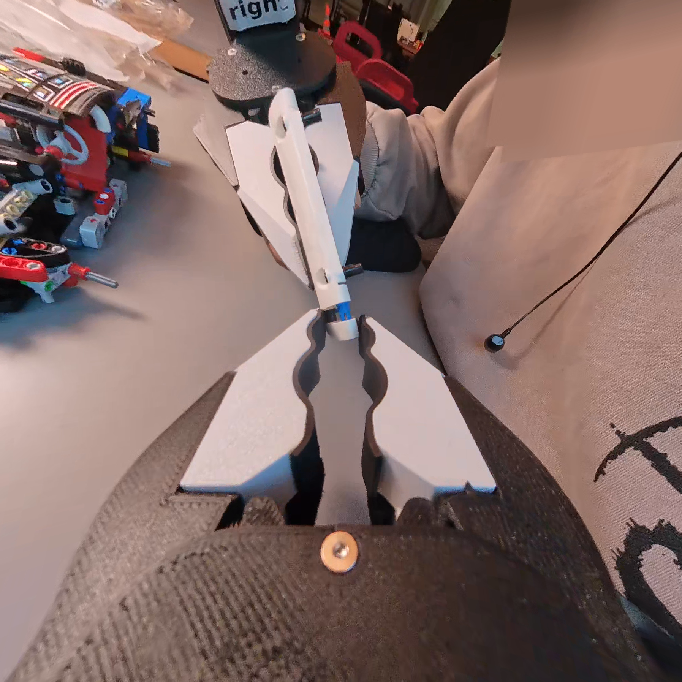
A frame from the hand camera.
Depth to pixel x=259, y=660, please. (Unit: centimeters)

about 4 cm

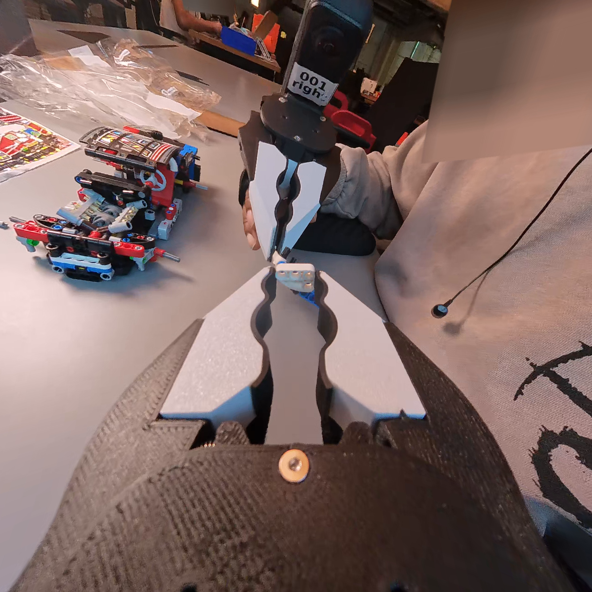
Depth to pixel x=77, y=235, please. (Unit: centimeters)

about 19 cm

